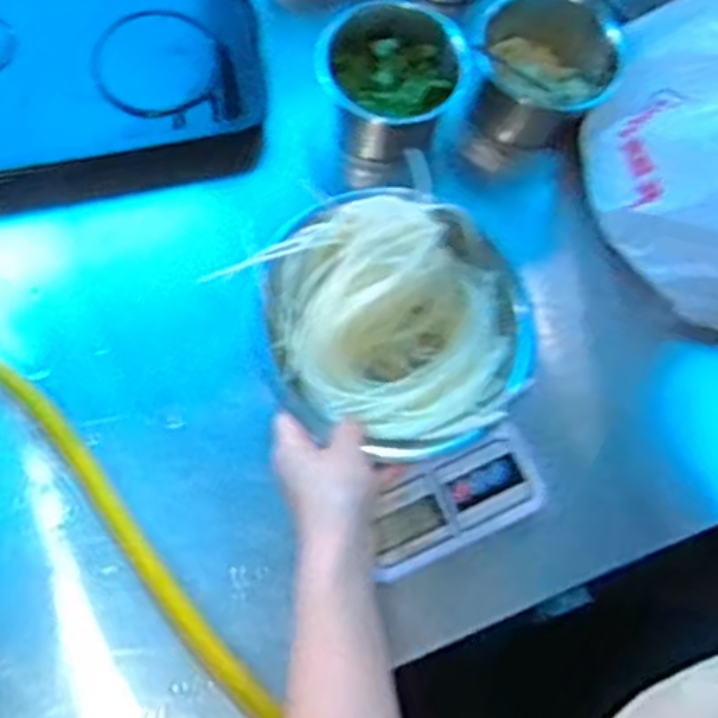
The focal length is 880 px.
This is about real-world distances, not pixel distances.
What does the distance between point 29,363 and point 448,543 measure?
13.01 inches

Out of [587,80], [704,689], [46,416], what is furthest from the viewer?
[587,80]

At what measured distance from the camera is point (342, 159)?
0.75 metres

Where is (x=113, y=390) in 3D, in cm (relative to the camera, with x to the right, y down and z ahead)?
(-18.9, 2.3, 66.8)

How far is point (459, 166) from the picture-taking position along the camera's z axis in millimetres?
748

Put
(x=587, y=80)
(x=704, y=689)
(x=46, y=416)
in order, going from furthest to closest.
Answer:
(x=587, y=80), (x=46, y=416), (x=704, y=689)

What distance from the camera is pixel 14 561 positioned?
25.81 inches

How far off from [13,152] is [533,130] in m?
0.43

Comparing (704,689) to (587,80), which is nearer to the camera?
(704,689)

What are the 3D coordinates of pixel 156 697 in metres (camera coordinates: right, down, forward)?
(-0.143, 0.224, 0.642)

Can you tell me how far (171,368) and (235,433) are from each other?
0.228 ft

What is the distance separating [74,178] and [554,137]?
399mm

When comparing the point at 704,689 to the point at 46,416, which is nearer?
the point at 704,689

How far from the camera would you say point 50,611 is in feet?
2.15

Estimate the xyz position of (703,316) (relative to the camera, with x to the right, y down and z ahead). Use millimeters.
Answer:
(253, -39, 717)

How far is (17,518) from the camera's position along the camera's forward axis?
66.1 cm

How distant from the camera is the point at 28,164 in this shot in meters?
0.67

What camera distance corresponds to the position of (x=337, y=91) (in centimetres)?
68.0

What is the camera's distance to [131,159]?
0.70 m

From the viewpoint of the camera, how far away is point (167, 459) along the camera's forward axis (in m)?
0.66

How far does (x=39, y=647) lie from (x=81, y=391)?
17.7cm

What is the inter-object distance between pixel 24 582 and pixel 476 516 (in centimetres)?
32.8
